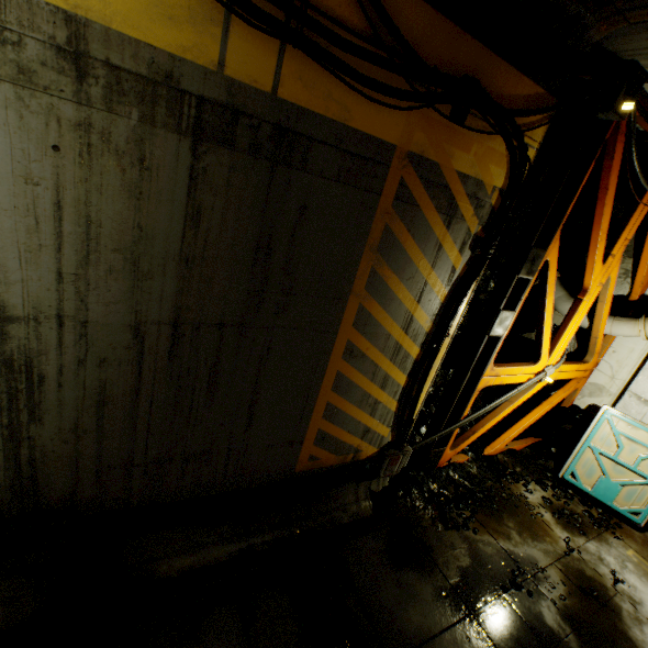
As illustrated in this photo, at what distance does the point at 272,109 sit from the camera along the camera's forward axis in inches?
114

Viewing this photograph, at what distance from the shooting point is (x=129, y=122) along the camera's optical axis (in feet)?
8.20

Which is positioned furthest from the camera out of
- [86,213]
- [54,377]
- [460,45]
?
[460,45]

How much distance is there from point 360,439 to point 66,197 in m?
4.74

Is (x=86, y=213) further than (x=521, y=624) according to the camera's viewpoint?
No

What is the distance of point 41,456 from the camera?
3.28 m

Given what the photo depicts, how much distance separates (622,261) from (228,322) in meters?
9.62

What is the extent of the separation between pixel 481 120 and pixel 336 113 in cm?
181

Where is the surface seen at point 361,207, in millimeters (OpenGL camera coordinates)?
(393, 1214, -3670)

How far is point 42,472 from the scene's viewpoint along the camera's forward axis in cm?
336

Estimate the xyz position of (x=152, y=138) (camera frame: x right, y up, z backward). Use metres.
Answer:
(-1.27, 1.36, -2.60)

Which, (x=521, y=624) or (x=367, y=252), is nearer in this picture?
(x=367, y=252)

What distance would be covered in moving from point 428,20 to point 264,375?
12.4 ft

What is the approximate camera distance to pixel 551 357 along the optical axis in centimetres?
741

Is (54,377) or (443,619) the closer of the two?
(54,377)

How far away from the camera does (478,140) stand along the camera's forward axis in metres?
3.97

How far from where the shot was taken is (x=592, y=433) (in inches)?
311

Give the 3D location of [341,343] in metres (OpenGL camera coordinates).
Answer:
(0.21, -0.24, -4.40)

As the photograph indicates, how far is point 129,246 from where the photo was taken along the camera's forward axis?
2.85 metres

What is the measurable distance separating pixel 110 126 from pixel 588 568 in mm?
9183

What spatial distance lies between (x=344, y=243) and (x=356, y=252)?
20 cm

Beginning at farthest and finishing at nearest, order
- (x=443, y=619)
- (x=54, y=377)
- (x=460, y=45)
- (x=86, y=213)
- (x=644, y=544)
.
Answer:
(x=644, y=544)
(x=443, y=619)
(x=460, y=45)
(x=54, y=377)
(x=86, y=213)

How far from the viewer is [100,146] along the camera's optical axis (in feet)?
8.16
